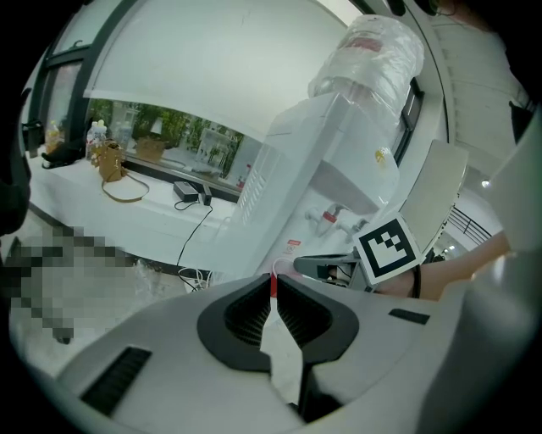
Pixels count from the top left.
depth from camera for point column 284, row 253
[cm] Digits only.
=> 28.6
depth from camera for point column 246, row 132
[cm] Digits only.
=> 65.2
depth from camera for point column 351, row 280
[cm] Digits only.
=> 13.3
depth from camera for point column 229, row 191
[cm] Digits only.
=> 75.3
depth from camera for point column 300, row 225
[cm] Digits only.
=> 25.9
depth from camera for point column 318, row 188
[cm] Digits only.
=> 22.3
